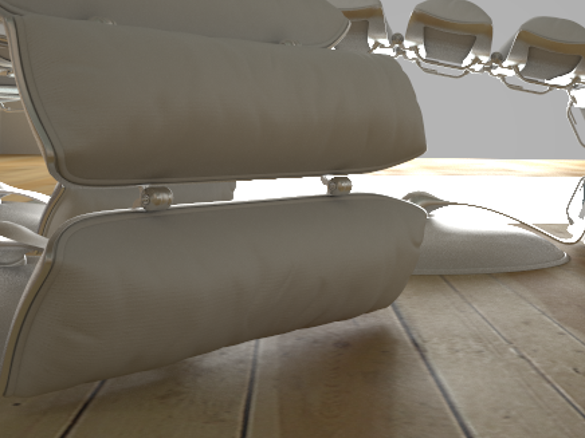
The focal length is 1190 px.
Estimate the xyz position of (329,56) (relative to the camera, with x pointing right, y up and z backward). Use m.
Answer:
(0.04, 0.16, -1.18)

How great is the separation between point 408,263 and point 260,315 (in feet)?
0.84

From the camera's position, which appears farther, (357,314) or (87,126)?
(357,314)

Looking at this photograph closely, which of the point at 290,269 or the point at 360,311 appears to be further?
the point at 360,311

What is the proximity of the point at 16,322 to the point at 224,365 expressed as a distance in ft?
0.84

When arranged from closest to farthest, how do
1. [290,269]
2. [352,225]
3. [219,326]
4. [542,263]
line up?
1. [219,326]
2. [290,269]
3. [352,225]
4. [542,263]

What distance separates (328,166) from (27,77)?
397 mm

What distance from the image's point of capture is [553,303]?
148cm

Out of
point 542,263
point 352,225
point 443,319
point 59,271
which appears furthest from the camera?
point 542,263

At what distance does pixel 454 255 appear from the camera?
5.89ft

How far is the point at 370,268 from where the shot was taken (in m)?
1.22

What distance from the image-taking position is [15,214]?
2.16 m

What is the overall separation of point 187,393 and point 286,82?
293 mm

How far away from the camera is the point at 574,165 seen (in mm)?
6666

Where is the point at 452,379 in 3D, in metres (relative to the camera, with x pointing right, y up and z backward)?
(0.14, -0.14, -1.05)

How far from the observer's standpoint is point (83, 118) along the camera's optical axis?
0.90 meters

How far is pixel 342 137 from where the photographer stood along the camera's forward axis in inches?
46.4

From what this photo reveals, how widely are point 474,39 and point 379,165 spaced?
1.69 feet

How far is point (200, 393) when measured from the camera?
1.01 meters

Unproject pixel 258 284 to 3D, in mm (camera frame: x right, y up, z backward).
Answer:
(-29, -57, -1072)

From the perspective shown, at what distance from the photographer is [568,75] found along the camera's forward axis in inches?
71.5

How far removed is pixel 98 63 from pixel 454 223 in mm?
1112

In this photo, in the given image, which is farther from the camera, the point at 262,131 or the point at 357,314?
the point at 357,314
